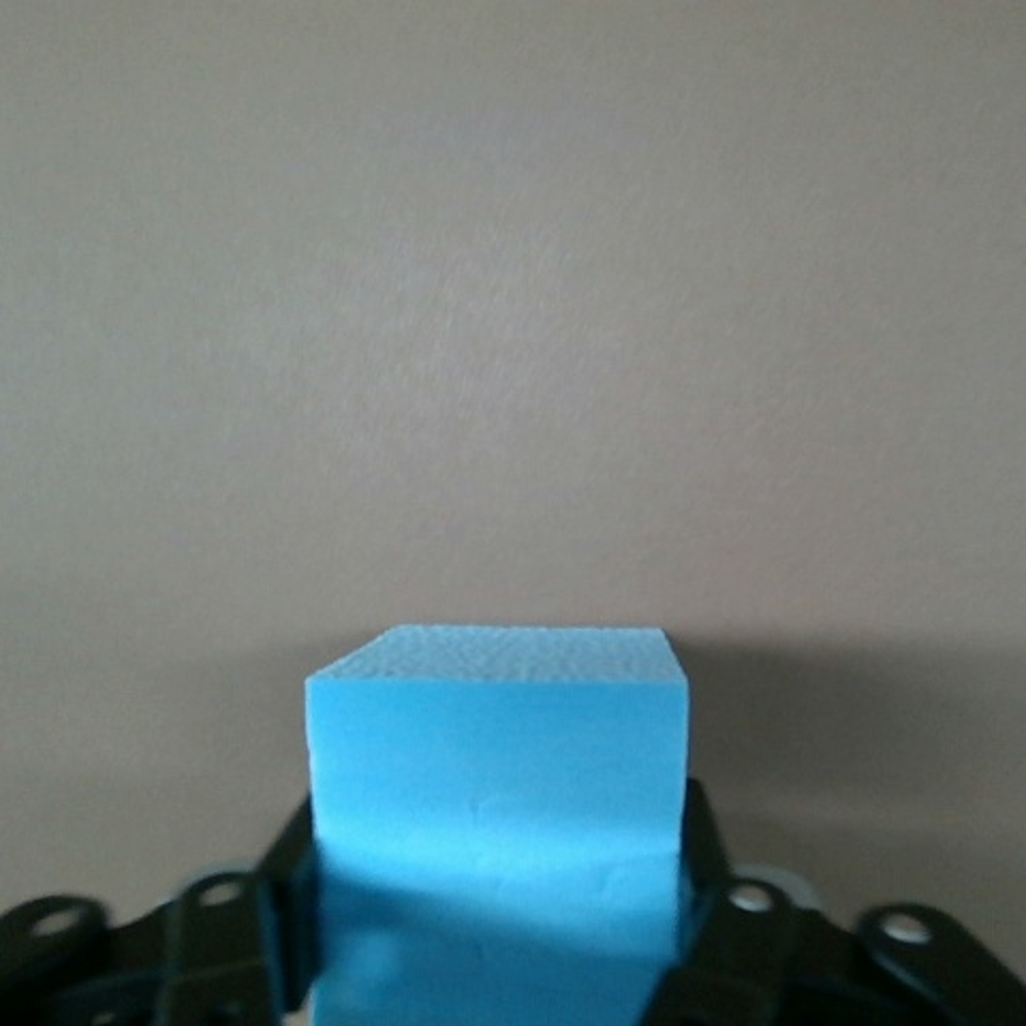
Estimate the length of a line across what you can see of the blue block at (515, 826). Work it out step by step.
Actual size ≈ 5.7 cm
Edges: (315, 826), (680, 826)
Size in the image = 680 - 315 = 365 px
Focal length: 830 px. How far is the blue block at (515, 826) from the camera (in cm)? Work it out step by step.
Depth = focal length * actual size / size in the image = 830 * 5.7 / 365 = 13.0 cm
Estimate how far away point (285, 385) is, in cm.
18.3
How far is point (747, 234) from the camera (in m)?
0.179
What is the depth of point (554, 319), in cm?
18.1
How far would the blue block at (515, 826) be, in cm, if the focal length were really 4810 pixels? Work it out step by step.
Depth = focal length * actual size / size in the image = 4810 * 5.7 / 365 = 75.1 cm
